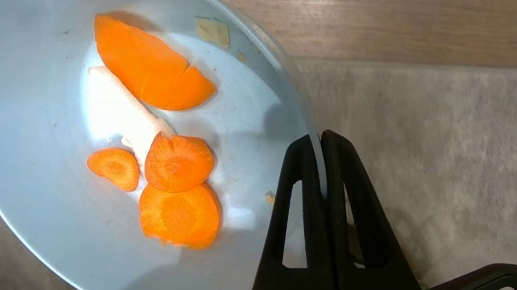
Exceeds 1 centimetre in width: the scraps? Reply YES or NO.
YES
Estimate depth: the dish. No need to be exact.
Close to 14 centimetres.
